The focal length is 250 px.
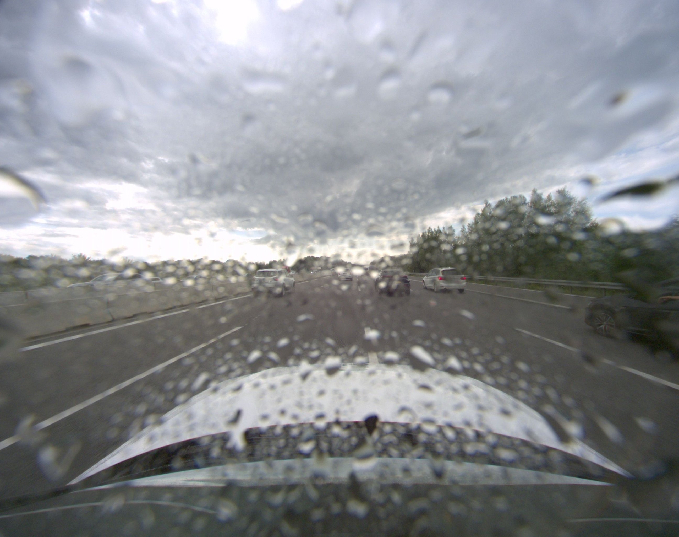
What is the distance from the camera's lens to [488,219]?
27152mm

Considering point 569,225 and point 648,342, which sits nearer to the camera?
point 648,342

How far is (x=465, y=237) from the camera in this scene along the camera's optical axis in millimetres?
34149

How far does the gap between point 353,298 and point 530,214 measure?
2174cm

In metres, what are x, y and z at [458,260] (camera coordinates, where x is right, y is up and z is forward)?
(19.23, 1.07, 42.70)

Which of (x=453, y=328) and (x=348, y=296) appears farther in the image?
(x=348, y=296)

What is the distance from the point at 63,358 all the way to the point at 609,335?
11066mm

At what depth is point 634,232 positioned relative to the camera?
13.7 meters

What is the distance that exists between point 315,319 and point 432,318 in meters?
3.67

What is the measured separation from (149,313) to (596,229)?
1244 inches

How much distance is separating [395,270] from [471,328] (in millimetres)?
6896

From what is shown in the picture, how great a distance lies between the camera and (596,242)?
19.6 m

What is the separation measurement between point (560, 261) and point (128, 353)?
90.6ft

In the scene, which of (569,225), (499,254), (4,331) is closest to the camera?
(4,331)

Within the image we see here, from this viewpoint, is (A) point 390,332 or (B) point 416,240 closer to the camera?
(A) point 390,332

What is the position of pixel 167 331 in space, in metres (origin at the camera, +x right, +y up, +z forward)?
(-4.66, -1.67, 6.71)

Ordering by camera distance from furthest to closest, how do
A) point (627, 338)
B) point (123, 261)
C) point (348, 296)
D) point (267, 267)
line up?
1. point (123, 261)
2. point (348, 296)
3. point (267, 267)
4. point (627, 338)

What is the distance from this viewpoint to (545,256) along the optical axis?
906 inches

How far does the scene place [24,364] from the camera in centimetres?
440

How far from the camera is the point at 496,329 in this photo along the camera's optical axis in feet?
20.6

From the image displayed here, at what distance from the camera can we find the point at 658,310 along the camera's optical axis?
4.56 meters

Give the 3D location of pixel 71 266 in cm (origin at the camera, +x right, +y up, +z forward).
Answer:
(-7253, 11, 6768)

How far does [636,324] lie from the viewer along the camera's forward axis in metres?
4.97
